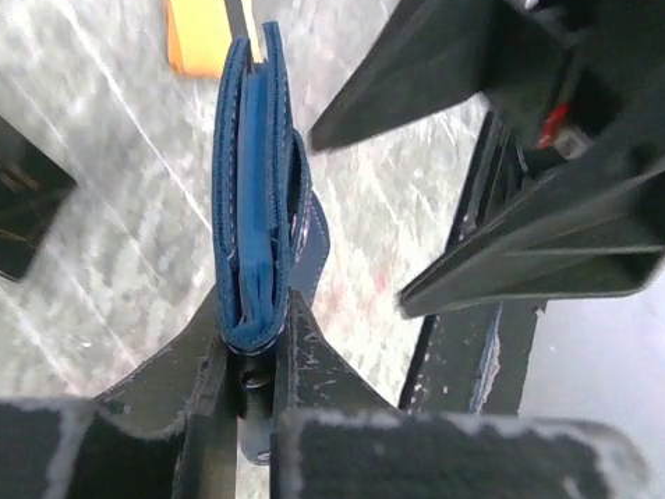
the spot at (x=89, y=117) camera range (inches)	11.3
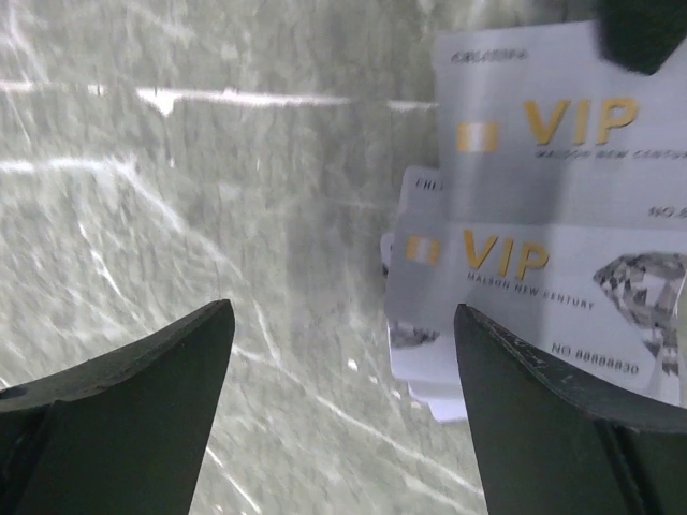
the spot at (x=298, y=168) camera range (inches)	7.0
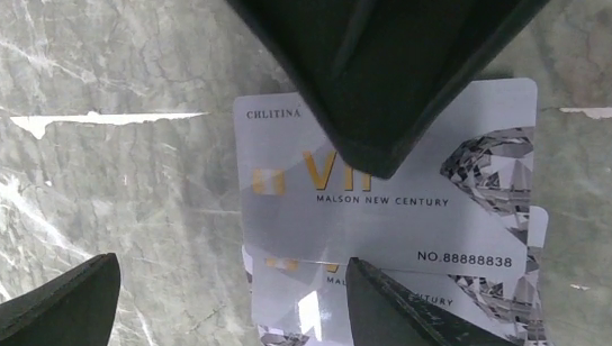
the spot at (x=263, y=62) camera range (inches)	6.5
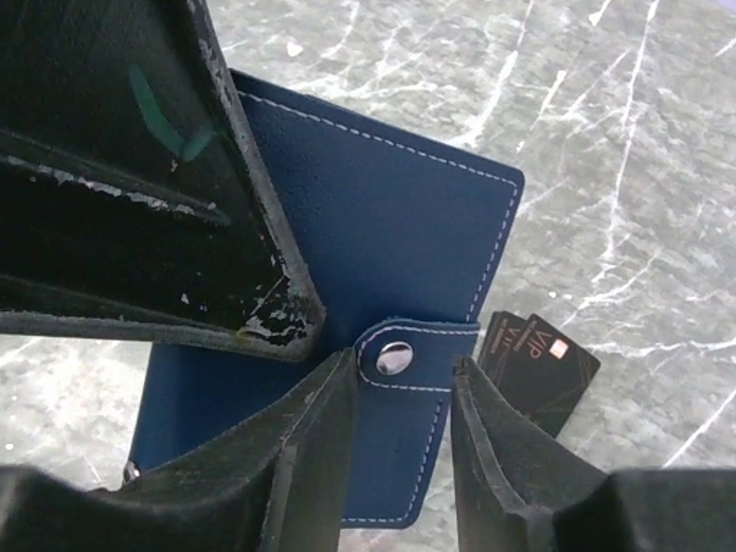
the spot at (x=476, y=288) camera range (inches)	6.2
